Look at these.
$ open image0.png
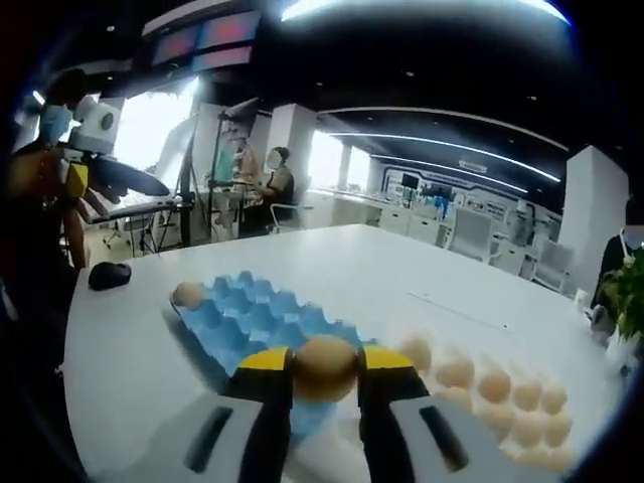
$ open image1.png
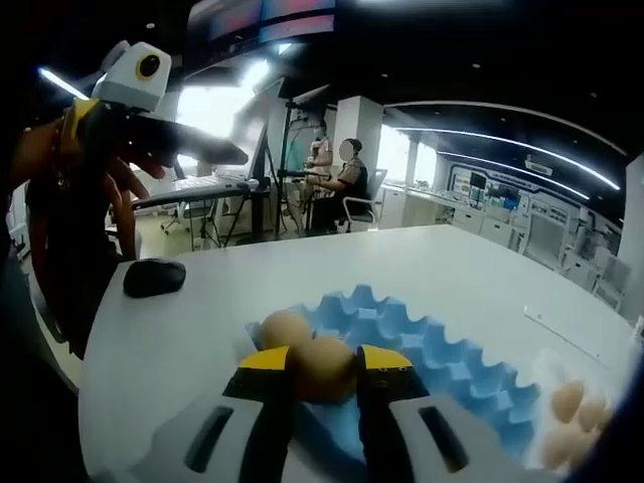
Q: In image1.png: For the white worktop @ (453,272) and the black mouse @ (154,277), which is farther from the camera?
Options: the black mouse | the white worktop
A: the white worktop
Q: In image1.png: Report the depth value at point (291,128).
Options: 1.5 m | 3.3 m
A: 1.5 m
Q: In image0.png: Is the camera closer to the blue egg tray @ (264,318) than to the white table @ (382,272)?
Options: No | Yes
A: Yes
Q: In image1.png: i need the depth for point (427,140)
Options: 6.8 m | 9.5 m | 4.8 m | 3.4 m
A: 4.8 m
